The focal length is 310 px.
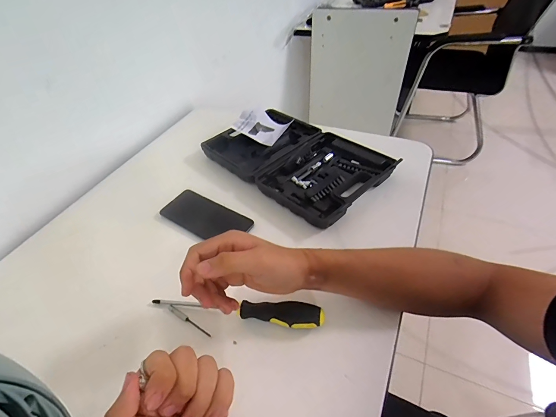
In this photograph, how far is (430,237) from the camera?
4.536 feet

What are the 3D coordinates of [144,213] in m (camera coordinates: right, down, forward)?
(-0.244, 0.009, 0.549)

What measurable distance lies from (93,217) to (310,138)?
457 mm

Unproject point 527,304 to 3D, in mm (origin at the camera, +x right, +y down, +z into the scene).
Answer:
(262, 101, 342)

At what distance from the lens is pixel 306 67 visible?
1.355m

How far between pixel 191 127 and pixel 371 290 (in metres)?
0.540

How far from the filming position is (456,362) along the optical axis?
1.003 metres

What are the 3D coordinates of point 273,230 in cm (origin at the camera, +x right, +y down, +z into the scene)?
(-0.9, 3.7, 51.3)

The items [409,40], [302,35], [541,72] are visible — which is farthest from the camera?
[541,72]

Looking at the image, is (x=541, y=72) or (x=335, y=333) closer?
(x=335, y=333)

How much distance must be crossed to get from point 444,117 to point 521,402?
5.482ft

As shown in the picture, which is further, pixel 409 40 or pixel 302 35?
pixel 302 35

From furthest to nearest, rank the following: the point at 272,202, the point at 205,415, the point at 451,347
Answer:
the point at 451,347 > the point at 272,202 > the point at 205,415

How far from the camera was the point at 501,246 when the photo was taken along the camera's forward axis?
1.409 m

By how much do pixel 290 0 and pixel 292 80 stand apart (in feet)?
0.976

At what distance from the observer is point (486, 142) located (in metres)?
1.643

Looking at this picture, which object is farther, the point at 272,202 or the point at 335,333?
the point at 272,202

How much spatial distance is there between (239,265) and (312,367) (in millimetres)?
159

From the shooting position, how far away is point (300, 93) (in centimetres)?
142.4

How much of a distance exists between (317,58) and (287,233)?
1.058m

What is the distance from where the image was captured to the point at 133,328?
395mm

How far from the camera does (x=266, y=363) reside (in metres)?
0.356

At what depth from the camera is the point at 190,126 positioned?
0.713 meters
